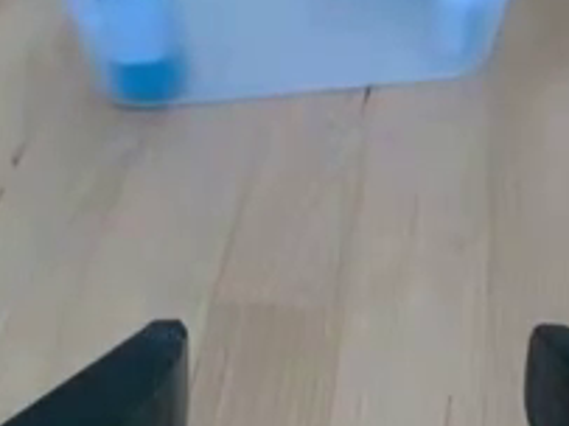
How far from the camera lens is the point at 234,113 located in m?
0.386

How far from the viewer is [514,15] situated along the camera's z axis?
1.394ft

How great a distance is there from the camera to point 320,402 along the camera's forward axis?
0.948ft

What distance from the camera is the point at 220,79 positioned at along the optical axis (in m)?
0.380

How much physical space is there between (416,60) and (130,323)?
0.165 m

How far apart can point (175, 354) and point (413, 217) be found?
251 millimetres

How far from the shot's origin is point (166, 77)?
1.232 ft

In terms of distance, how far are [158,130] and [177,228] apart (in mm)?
57

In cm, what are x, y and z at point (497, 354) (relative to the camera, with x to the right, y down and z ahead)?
(7.0, 4.7, 29.9)

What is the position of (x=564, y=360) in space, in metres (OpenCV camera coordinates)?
(0.029, 0.015, 0.093)

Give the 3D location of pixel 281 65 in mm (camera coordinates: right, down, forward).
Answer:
(-1, -61, 378)

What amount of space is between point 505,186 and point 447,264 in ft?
0.153

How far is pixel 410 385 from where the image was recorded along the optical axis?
0.292 meters

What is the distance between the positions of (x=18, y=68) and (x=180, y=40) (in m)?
0.096

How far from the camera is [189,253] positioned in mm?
334

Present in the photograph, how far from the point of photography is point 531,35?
0.414 meters

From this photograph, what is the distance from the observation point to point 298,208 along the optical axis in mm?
347

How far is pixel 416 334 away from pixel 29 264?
0.143 metres
